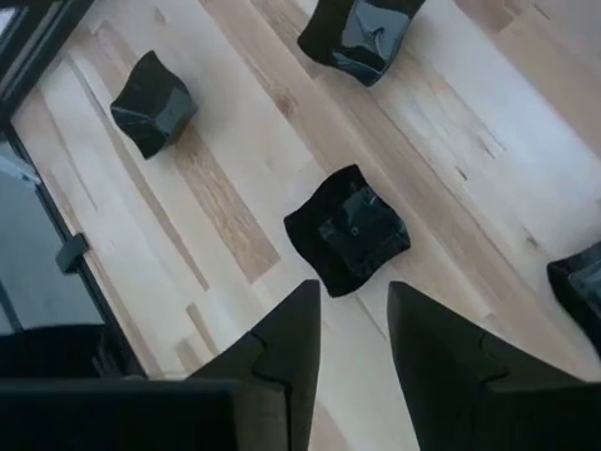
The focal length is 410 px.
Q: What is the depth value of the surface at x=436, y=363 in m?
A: 0.07 m
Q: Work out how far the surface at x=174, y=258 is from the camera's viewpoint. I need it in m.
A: 0.46 m
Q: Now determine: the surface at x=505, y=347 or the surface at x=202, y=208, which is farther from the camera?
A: The surface at x=202, y=208
